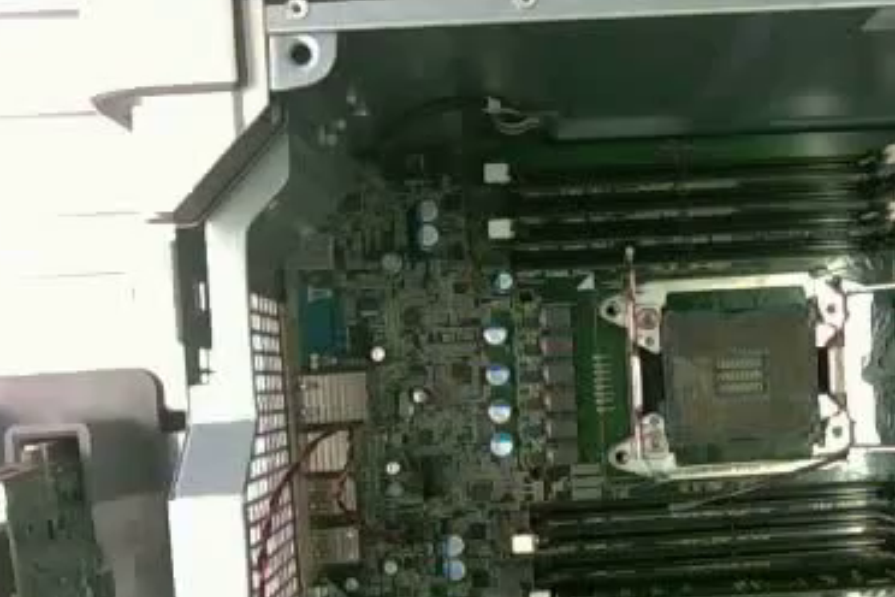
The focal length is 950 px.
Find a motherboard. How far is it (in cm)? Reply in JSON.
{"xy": [701, 463], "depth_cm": 36.0}
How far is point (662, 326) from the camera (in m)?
0.357
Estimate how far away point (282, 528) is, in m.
0.308
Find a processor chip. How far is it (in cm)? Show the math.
Pixel: (739, 369)
Opposite edges: (665, 382), (817, 376)
Apparent size = sqrt((817 - 665)**2 + (382 - 376)**2) = 152 px
True size ~ 5.8 cm
Depth = focal length * true size / apparent size = 950 * 5.8 / 152 = 36.2 cm
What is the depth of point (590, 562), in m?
0.360
